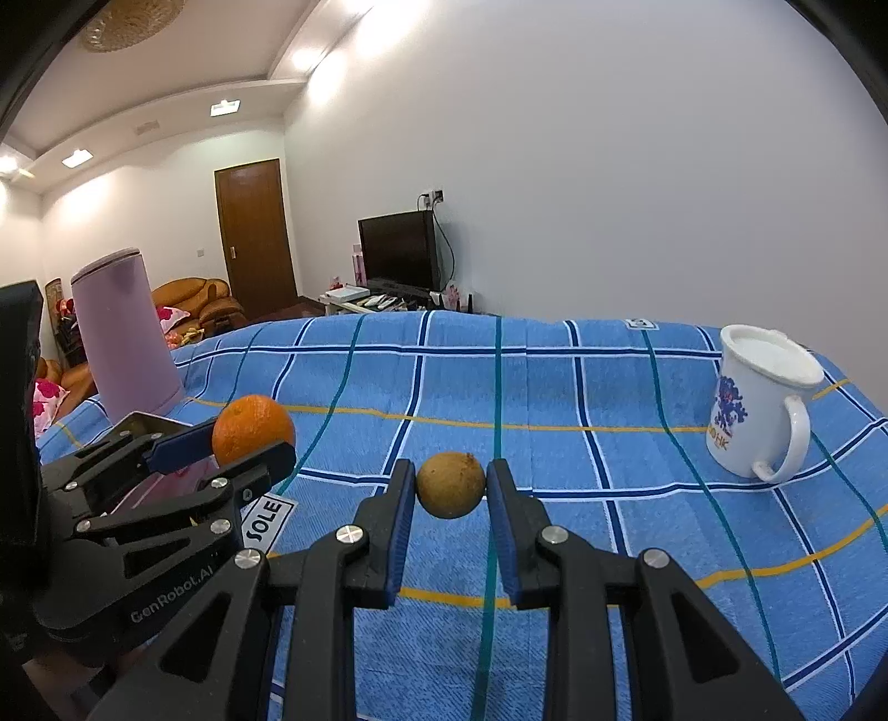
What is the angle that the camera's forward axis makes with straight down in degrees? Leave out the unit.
66
